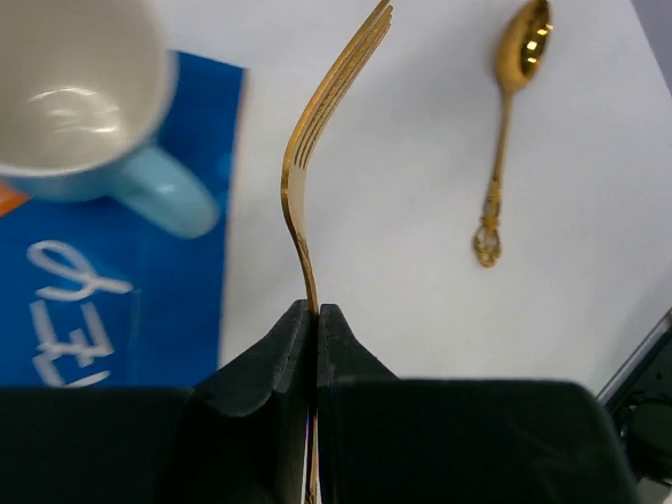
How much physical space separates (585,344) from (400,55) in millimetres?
273

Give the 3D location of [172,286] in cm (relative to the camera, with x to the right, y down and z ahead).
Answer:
(-8.8, 1.8, 23.7)

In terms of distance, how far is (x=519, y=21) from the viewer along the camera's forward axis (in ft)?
1.06

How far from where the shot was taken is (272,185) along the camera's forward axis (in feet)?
0.87

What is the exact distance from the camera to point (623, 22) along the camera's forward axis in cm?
41.3

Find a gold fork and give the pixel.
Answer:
[317,129]

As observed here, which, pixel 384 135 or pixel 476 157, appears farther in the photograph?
pixel 476 157

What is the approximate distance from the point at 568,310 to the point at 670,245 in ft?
0.50

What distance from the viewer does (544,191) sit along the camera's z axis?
357 mm

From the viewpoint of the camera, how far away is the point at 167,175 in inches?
6.05

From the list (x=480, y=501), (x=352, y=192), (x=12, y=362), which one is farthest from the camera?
(x=352, y=192)

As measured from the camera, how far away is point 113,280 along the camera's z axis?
22.6 cm

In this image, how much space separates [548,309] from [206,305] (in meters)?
0.26

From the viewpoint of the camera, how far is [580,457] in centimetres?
3.1

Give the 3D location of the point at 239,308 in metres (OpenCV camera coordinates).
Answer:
(-0.055, 0.032, 0.253)

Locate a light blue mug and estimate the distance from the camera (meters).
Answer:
[65,82], 0.223 meters

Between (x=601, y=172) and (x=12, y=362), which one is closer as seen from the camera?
(x=12, y=362)

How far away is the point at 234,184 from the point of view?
0.842ft
